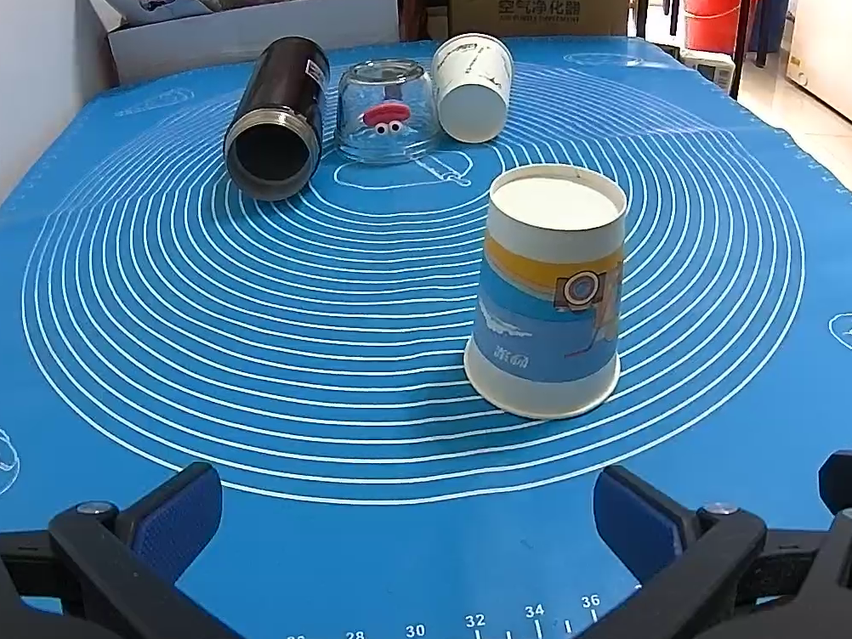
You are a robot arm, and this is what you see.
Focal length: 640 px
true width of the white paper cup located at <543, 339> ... 53 mm
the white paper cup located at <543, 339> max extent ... 101 mm
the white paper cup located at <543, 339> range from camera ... 232 mm
